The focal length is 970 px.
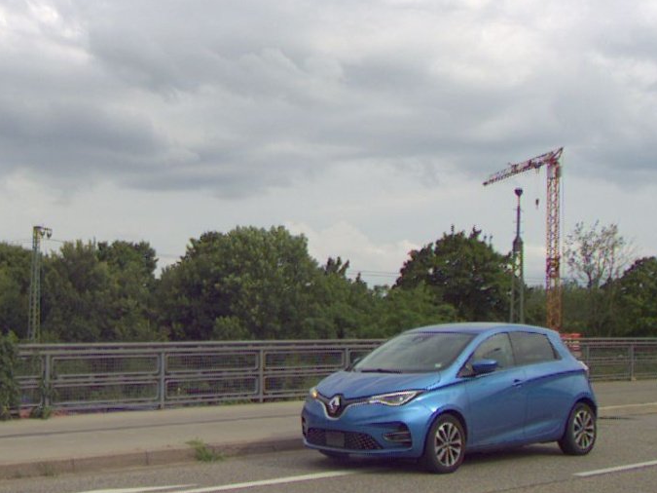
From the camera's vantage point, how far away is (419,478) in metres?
9.84

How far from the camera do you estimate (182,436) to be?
454 inches

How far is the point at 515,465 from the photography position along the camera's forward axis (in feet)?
36.3

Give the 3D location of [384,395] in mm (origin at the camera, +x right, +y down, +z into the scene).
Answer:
(547, 1503, 10573)

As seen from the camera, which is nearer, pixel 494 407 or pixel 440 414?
pixel 440 414

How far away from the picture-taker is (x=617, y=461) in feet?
38.0

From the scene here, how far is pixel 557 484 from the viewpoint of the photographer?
31.7 feet

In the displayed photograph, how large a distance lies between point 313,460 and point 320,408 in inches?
24.0

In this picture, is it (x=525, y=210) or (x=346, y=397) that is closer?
(x=346, y=397)

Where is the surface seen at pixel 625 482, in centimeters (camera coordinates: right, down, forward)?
(268, 215, 999)

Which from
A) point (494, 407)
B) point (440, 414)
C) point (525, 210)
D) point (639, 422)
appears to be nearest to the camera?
point (440, 414)

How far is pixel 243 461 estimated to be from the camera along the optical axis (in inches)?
431

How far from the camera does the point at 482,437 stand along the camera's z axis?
11.1 metres

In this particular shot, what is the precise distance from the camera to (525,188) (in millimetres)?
42609

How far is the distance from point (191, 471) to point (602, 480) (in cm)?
393

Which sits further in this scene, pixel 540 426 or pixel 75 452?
pixel 540 426

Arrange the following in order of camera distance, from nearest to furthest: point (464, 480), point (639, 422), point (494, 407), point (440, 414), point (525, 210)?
point (464, 480)
point (440, 414)
point (494, 407)
point (639, 422)
point (525, 210)

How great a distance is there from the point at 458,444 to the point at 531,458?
4.59ft

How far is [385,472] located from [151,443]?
103 inches

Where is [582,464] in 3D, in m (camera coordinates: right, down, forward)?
(2.60, 2.25, 11.21)

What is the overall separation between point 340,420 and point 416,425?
87cm

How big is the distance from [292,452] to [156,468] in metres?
2.13

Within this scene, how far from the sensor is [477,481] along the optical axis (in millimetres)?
9747
